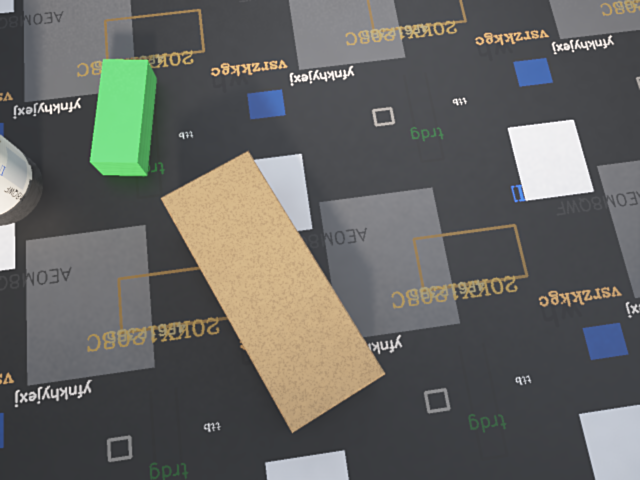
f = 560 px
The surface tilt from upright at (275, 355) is 90°.
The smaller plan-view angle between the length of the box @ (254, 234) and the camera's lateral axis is 59°.
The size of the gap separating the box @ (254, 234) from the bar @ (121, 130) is 39 millimeters.
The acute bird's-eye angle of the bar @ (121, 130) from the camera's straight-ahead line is 3°.
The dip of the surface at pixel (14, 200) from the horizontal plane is 90°.
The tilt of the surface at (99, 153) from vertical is 90°.
